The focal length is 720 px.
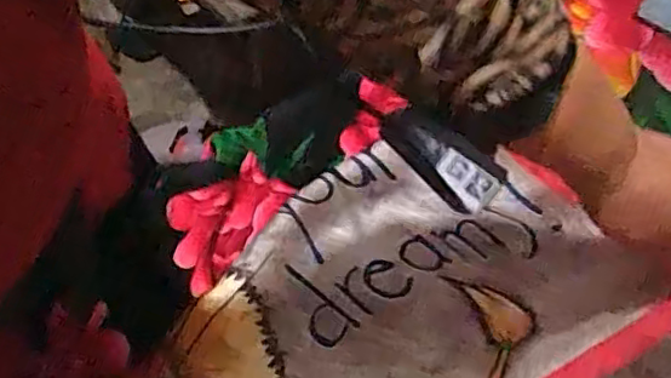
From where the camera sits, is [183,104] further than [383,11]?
Yes

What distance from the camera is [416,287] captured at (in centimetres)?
60.3

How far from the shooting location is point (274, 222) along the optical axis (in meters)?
0.612

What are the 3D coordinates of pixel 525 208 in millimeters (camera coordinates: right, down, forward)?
(159, 17, 616)

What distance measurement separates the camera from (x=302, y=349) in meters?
0.590

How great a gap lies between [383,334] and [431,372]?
0.048 meters

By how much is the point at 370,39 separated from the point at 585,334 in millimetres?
281

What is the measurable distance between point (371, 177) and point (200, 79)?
0.853m

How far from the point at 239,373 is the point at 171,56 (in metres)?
0.961

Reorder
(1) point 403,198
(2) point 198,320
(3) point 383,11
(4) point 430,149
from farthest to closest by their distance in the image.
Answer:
(1) point 403,198
(2) point 198,320
(4) point 430,149
(3) point 383,11

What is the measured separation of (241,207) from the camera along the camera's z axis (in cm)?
64.1

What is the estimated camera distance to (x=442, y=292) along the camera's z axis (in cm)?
60.0

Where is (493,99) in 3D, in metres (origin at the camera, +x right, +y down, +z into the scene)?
(0.078, -0.045, 0.365)

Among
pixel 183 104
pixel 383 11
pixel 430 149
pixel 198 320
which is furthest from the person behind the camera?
pixel 183 104

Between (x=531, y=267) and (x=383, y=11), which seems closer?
(x=383, y=11)

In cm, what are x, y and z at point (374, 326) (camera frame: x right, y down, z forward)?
(3.2, 11.4, 59.3)

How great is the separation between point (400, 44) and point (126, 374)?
0.372 meters

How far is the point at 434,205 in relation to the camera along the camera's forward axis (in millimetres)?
644

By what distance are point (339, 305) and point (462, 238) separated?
0.396ft

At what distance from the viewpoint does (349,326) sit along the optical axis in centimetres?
59.6

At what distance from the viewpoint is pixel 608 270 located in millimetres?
557

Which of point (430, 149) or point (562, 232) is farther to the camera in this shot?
point (562, 232)

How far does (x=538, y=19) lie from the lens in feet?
1.170
